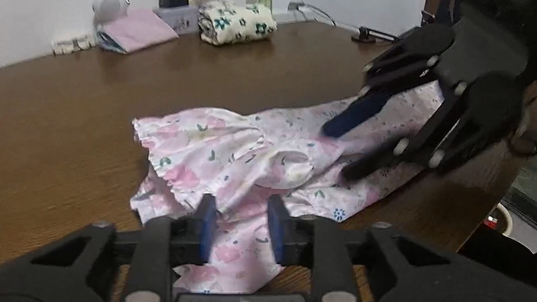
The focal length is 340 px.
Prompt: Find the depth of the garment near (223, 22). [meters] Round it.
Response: I'd estimate 0.64 m.

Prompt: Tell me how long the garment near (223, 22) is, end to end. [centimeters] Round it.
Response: 15 cm end to end.

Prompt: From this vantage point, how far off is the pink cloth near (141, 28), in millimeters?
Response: I'd say 688 mm.

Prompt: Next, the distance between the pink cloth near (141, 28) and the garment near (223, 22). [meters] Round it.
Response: About 0.19 m, straight-line.

